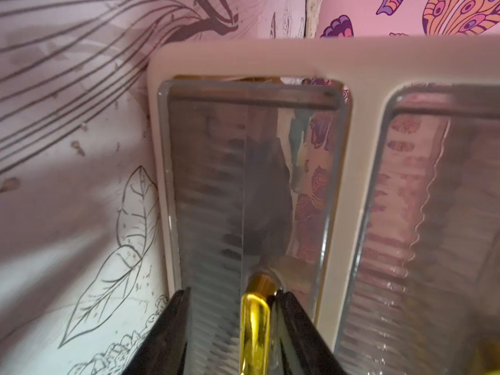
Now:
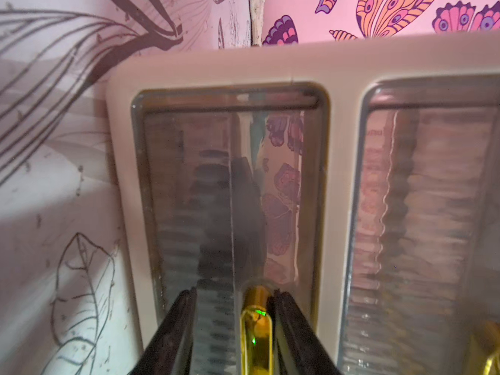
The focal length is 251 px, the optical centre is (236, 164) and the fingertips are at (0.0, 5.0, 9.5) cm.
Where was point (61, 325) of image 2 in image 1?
[122, 231]
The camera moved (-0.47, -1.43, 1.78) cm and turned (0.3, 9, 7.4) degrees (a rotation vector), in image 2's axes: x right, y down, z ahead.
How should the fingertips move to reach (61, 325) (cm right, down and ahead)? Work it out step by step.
Match in image 1: (122, 231)
Lens distortion: small
Without the rotation = (122, 231) rotated by (-0.3, -9, -7.4) degrees = (81, 256)
Parallax in y = 256 - 325 = -69 px
Pixels from centre = 256 - 164 = 92 px
Depth = (focal length · move down - pixels from centre · move ahead) / parallax = (251 · (-1.43) - 92 · 1.78) / (-69) = (-358.93 - 163.76) / (-69) = -522.69 / (-69) = 7.6 cm
Right of the camera ≈ -5.3 cm
Down from the camera ≈ 4.6 cm
Offset = (right, down, depth) - fingertips = (-5.3, 4.6, 7.6) - (0.0, 5.0, 9.5) = (-5.3, -0.4, -1.9) cm
Between the fingers? no
